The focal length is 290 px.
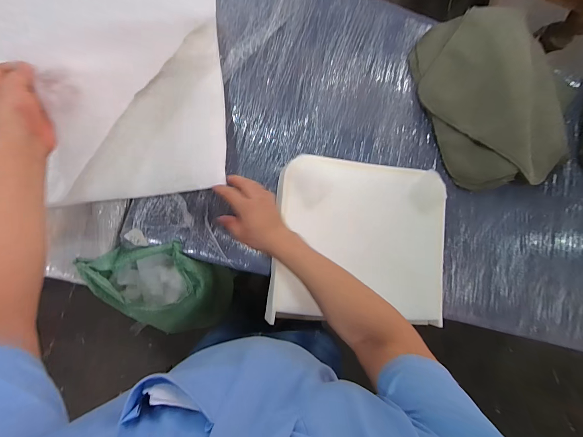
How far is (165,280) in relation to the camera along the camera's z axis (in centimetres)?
75.4

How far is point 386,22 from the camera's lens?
898 mm

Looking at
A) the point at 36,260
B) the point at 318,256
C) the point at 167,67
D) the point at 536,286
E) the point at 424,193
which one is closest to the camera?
the point at 36,260

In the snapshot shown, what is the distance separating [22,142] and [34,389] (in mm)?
294

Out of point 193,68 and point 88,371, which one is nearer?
point 193,68

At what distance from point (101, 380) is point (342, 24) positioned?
5.335 ft

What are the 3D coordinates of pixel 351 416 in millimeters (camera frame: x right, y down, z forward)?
(57, 188, 278)

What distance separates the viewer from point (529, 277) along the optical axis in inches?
34.45

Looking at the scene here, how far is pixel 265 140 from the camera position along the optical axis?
2.637 ft

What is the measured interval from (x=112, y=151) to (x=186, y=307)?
0.408 m

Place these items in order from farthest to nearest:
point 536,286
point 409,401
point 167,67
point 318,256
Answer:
point 536,286
point 167,67
point 318,256
point 409,401

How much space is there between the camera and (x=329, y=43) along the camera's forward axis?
85.9 centimetres

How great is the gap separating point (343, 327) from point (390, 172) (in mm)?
479

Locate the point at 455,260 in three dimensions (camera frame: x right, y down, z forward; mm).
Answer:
(480, 124, 858)

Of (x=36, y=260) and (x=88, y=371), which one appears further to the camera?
(x=88, y=371)

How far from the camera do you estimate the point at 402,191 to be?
79.3 centimetres

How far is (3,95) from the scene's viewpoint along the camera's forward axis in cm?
36.8

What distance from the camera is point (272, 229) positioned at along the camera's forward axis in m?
0.513

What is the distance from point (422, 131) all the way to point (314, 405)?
82.9 centimetres

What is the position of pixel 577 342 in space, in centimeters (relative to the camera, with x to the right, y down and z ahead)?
(87.1, 38.0, 89.5)

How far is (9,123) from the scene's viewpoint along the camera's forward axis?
0.359m

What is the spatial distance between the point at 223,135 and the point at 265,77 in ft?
0.840

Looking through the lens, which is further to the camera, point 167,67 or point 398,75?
point 398,75
